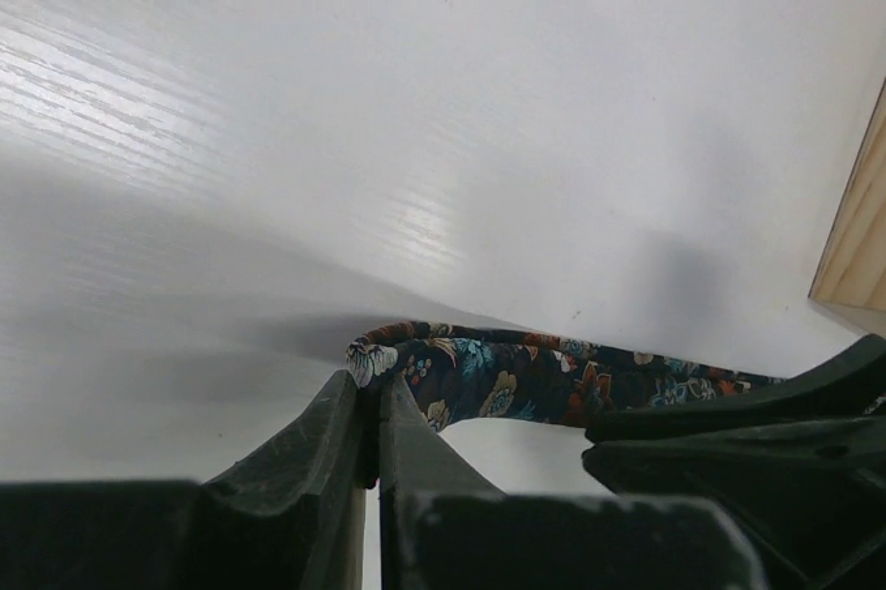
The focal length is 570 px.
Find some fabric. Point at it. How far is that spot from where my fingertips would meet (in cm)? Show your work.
Where the fingertips would meet: at (374, 382), depth ~ 14.9 cm
Fabric: at (483, 372), depth ~ 19.7 cm
Forward = object depth - fingertip depth = 19.7 - 14.9 = 4.8 cm
Right of the fingertips ~ 3.6 cm
Down from the fingertips ~ 0.2 cm
Straight-line distance = sqrt(forward**2 + right**2 + down**2) = sqrt(4.8**2 + 3.6**2 + 0.2**2) = 6.0 cm
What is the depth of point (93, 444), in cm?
16.2
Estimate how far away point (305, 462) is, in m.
0.09
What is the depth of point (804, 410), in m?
0.22
